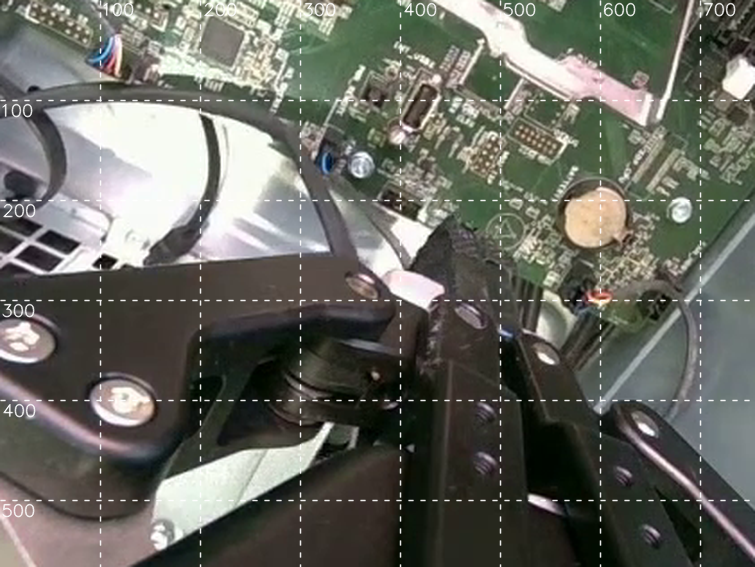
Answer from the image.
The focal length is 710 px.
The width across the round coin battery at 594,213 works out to 22 mm.
